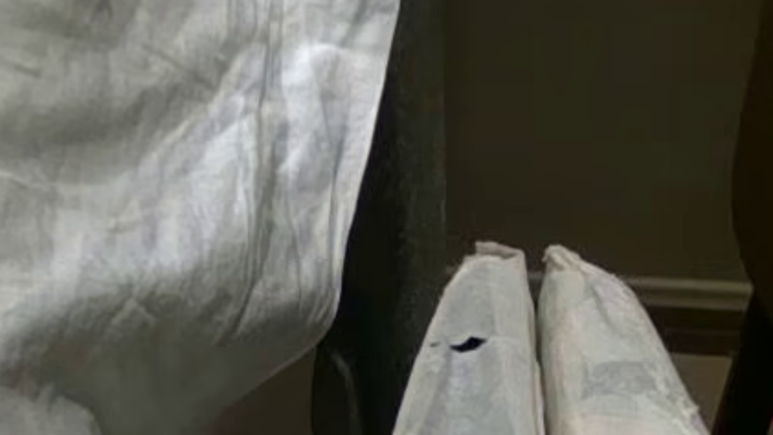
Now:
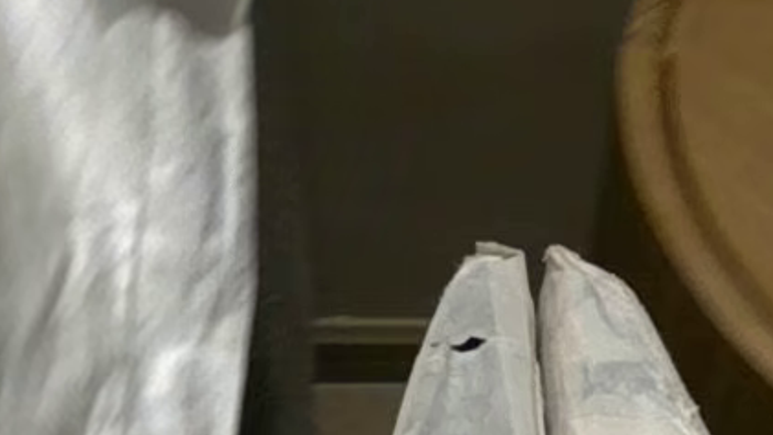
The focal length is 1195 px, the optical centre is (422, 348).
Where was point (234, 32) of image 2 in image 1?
out of view
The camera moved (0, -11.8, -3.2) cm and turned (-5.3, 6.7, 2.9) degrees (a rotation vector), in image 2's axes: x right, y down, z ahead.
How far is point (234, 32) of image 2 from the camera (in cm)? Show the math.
Same point in image 1: out of view, so can't triangulate
Depth ≈ 36.2 cm
